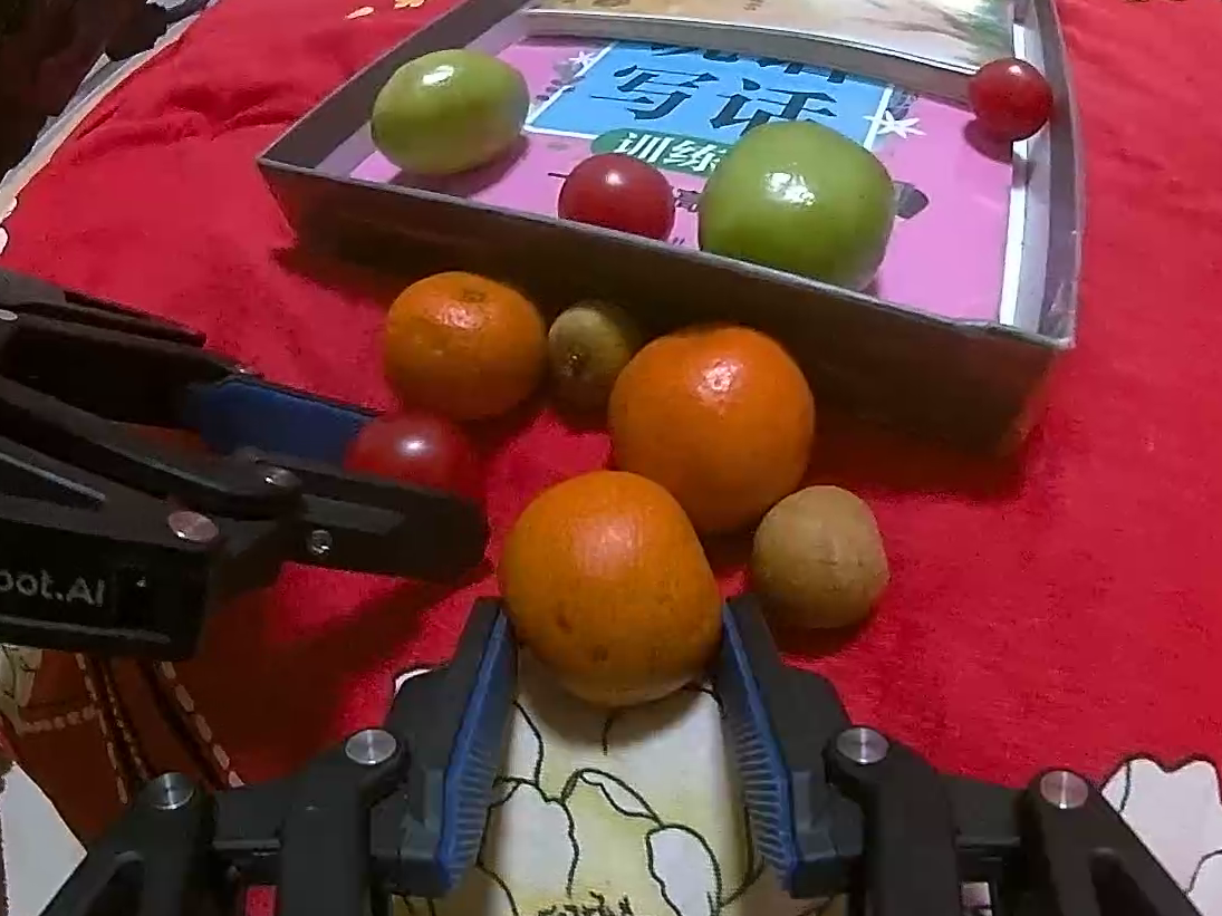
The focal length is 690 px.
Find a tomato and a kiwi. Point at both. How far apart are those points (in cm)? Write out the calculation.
Tomato: pixel (409, 447), depth ≈ 14.0 cm
Kiwi: pixel (816, 557), depth ≈ 11.6 cm
Gap across the image ≈ 8.1 cm
Depth gap = 14.0 - 11.6 = 2.4 cm
Distance = sqrt(gap across the image^2 + depth gap^2) = sqrt(8.1^2 + 2.4^2) = 8.4 cm
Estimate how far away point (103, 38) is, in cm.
9.9
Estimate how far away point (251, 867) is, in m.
0.061
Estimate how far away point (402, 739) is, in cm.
7.9
